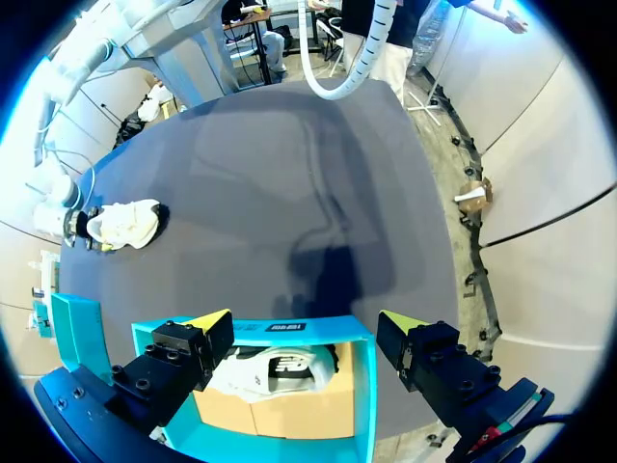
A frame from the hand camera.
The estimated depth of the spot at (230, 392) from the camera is 9 inches.
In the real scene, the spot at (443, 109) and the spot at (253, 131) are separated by 78 inches, point to point.
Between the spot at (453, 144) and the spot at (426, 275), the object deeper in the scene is the spot at (453, 144).
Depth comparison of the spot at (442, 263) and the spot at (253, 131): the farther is the spot at (253, 131).
